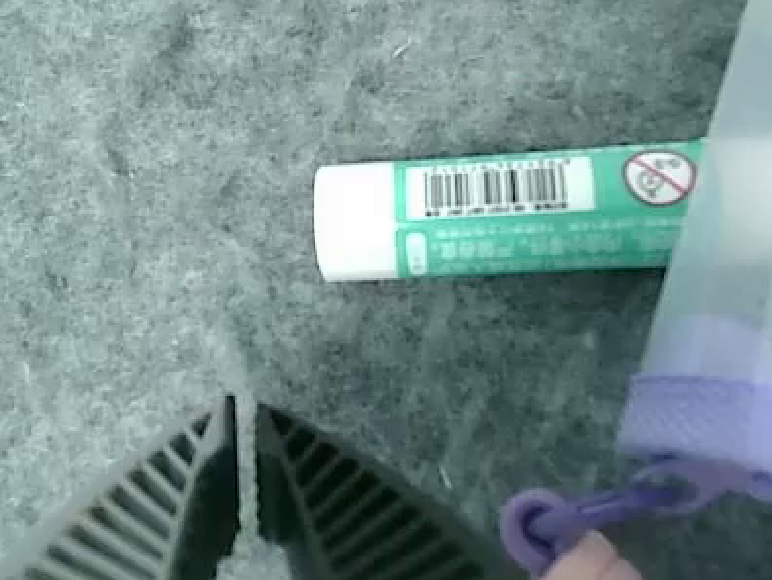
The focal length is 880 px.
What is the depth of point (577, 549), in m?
0.127
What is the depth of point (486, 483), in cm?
14.4
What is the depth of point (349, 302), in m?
0.156
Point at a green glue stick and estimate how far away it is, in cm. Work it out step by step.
Position in the image: (596, 208)
Edges: (506, 155), (514, 272)
Apparent size = √((514 - 506)² + (272 - 155)²) = 117 px
Real size ≈ 1.9 cm
Depth = focal length × real size / apparent size = 880 × 1.9 / 117 = 14.3 cm
